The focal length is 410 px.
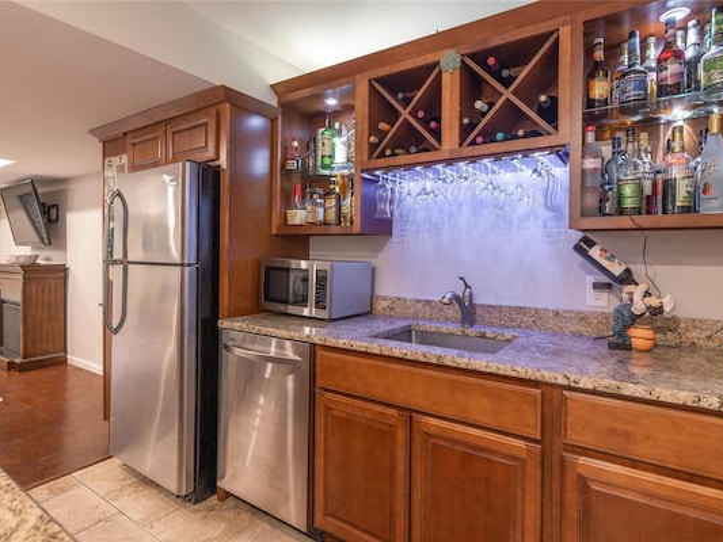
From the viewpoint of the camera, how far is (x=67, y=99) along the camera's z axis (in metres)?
2.35

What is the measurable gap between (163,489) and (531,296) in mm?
2151

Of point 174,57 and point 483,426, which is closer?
point 483,426

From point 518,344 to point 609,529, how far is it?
24.8 inches

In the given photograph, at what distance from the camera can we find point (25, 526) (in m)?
0.49

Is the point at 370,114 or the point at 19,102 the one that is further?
the point at 19,102

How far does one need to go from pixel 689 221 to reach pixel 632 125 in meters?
0.47

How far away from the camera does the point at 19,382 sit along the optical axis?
4205 mm

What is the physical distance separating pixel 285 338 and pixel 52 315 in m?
4.37

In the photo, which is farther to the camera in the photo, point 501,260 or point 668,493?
point 501,260

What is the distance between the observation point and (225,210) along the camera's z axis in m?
2.14

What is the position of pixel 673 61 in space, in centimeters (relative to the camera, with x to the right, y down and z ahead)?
(110, -74, 137)

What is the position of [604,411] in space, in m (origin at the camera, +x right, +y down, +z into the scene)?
(0.68, 0.39, 1.10)

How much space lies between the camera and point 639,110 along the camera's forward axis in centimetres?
143

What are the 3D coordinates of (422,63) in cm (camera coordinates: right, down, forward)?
(28, -94, 183)

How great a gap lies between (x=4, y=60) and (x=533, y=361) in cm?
251

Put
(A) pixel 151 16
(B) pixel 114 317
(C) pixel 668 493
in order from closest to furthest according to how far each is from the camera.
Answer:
(C) pixel 668 493 → (A) pixel 151 16 → (B) pixel 114 317

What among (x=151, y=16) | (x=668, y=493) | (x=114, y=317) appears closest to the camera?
(x=668, y=493)

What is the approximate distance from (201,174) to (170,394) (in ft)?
3.61

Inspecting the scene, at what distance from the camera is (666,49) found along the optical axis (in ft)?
4.57

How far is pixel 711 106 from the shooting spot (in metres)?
1.34

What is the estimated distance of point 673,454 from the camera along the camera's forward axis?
1.01m

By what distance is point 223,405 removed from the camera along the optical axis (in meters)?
2.05
